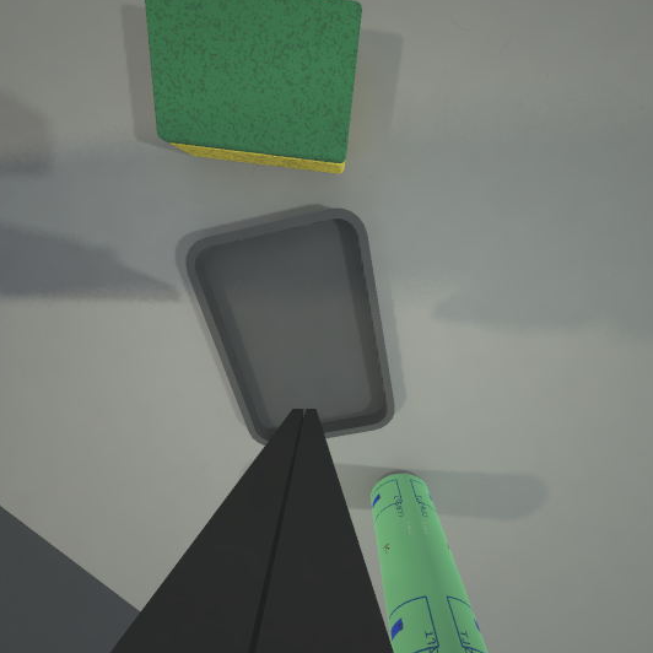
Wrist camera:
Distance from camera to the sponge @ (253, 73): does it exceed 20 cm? no
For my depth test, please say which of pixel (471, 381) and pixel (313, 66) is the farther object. pixel (471, 381)
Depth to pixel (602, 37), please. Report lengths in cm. 14.5 cm
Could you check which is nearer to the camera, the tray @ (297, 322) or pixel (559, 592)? the tray @ (297, 322)
